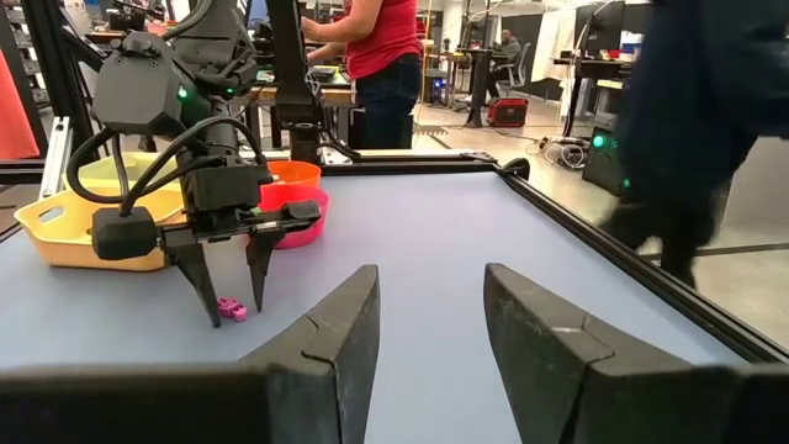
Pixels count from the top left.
Q: Where does the trinket at pixel (228, 307) sit, left or right, with respect to the gripper?
A: Left.
Q: In this wrist-cam shot, should you move up or down to point straight at the trinket at pixel (228, 307)?
A: Down.
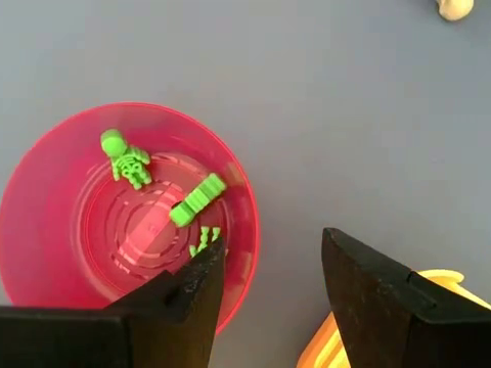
Q: Where does the pink bowl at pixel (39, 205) sit, left or right, with respect to the gripper?
A: Left.
